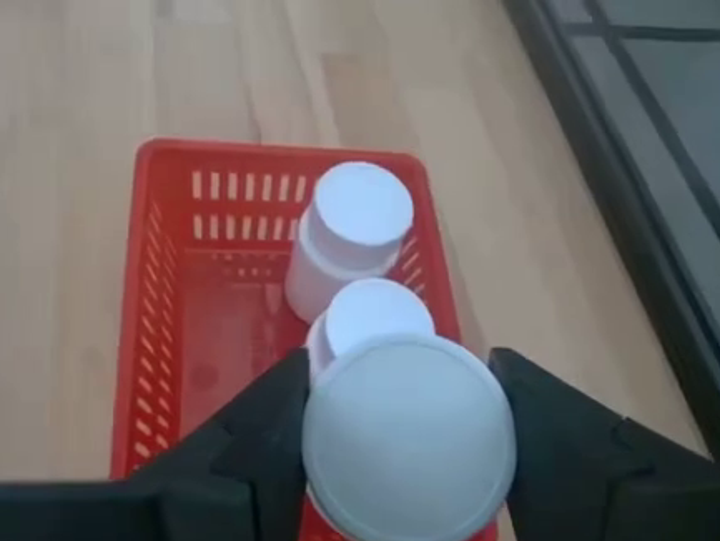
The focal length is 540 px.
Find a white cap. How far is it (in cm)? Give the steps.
Pixel: (408, 423)
Endpoints: (303, 445), (514, 445)
Size in the image = 514 − 303 = 211 px
Physical size ≈ 3.4 cm
Depth = focal length × physical size / size in the image = 540 × 3.4 / 211 = 8.7 cm
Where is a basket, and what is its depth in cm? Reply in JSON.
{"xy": [212, 327], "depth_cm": 23.1}
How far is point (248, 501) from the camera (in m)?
0.067
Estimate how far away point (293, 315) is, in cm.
24.1
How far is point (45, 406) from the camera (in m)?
0.206
